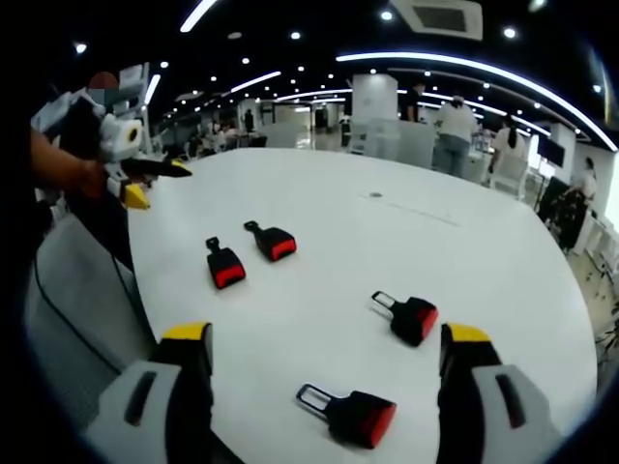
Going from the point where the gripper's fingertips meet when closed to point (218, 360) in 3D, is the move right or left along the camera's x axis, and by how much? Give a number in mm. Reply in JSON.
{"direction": "left", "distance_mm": 116}

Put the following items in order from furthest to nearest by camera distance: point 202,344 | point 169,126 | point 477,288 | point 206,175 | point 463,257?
point 169,126 → point 206,175 → point 463,257 → point 477,288 → point 202,344

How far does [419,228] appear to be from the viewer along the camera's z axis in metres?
0.419

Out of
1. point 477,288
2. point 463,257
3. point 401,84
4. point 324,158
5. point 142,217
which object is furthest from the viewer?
point 401,84

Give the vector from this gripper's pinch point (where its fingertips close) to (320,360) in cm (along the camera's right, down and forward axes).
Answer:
(-0.1, 7.0, 6.4)

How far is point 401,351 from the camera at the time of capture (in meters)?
0.190

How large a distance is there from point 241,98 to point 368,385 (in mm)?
6869

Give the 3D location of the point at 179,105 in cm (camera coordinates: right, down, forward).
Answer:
(-401.2, -380.0, 397.4)

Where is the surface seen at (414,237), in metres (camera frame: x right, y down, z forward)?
(0.201, 0.002, 0.392)

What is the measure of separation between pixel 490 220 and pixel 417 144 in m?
0.842

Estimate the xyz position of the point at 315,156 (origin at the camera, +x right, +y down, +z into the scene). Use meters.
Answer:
(-0.010, -0.476, 1.142)

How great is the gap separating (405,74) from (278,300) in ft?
18.532

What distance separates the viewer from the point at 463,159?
6.571 feet

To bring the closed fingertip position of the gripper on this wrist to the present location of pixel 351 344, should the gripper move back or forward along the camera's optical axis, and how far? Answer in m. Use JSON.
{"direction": "forward", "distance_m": 0.079}

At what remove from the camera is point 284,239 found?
1.087 feet

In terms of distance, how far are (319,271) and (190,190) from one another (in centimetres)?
69.3

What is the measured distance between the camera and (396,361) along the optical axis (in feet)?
0.594

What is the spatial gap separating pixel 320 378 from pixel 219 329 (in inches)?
5.41

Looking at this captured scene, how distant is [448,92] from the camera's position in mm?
3616

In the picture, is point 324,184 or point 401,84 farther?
point 401,84

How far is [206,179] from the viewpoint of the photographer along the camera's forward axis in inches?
32.88

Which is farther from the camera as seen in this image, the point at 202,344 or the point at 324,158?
the point at 324,158

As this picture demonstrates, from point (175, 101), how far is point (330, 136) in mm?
4808

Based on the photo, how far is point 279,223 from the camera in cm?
44.1

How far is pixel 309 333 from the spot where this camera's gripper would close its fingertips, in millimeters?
108

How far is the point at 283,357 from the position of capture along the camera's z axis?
19.1 centimetres

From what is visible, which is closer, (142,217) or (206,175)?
(142,217)
